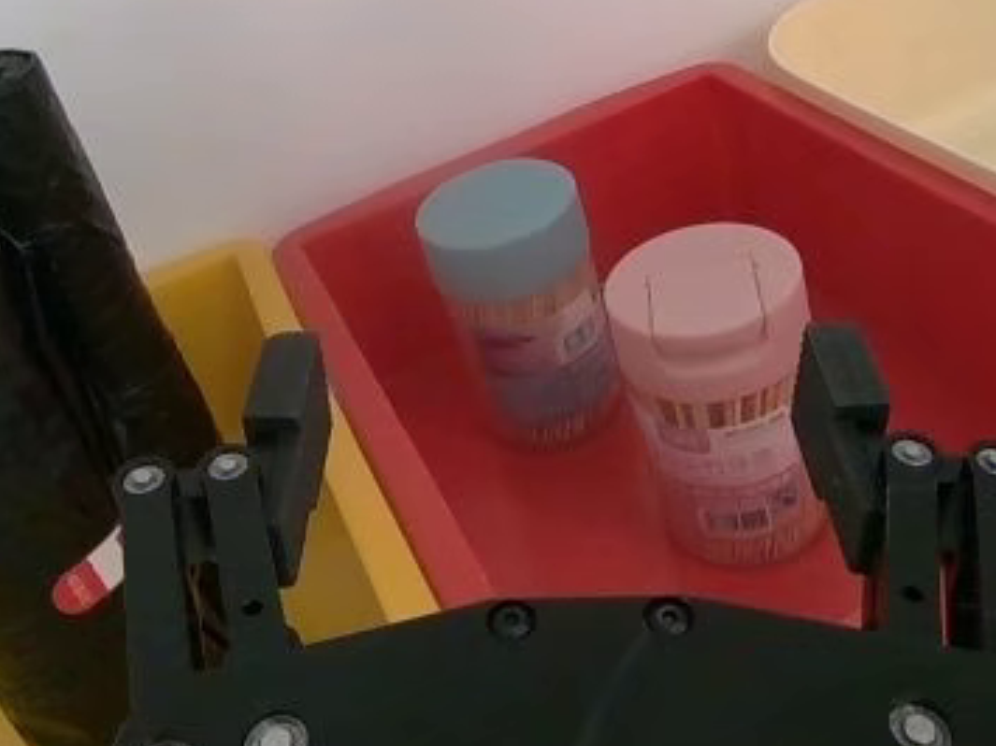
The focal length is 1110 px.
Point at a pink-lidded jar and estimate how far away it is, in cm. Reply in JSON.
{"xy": [708, 307], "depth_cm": 27.2}
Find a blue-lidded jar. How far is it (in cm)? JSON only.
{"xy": [509, 242], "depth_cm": 31.9}
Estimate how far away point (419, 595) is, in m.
0.23
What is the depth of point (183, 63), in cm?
34.9
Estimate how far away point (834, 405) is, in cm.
15.8
